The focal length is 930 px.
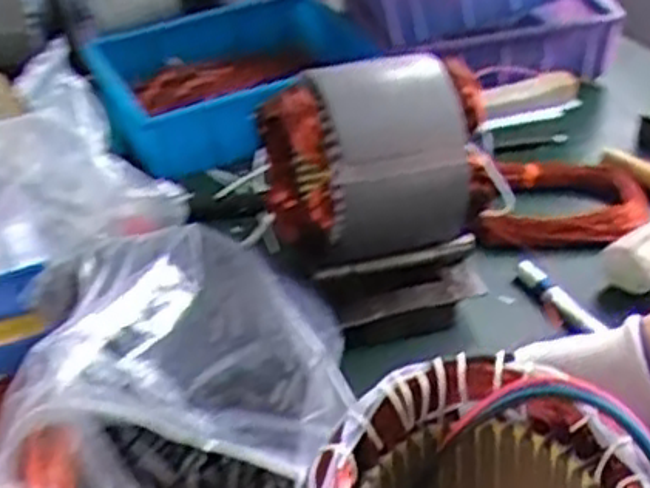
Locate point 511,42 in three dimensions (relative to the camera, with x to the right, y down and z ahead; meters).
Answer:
(0.234, -0.252, 1.167)

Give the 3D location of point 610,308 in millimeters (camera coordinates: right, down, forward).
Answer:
(262, 59, 856)

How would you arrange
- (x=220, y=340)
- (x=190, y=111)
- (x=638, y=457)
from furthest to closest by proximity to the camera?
1. (x=190, y=111)
2. (x=220, y=340)
3. (x=638, y=457)

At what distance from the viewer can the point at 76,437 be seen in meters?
0.60

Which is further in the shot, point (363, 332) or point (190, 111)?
point (190, 111)

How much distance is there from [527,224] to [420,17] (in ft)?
1.06

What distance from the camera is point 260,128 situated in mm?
859

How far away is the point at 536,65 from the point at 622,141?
149 millimetres

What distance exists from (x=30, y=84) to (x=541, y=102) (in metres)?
0.63

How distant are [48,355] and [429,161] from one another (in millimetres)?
351

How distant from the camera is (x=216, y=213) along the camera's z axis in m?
1.03

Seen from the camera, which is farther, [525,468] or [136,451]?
[136,451]

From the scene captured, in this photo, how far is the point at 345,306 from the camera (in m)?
0.81

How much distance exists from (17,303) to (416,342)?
36.5cm

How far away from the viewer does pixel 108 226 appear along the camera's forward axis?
33.67 inches

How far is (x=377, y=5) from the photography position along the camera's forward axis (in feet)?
3.63

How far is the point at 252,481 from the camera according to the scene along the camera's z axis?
645 millimetres

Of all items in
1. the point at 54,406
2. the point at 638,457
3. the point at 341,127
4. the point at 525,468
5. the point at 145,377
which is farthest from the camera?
the point at 341,127

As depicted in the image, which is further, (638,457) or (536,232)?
(536,232)

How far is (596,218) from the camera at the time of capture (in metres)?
0.93

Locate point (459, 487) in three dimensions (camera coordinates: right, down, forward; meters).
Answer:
(0.070, 0.127, 0.486)

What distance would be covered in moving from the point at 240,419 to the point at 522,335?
36.0 cm

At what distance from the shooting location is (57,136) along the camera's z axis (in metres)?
0.83
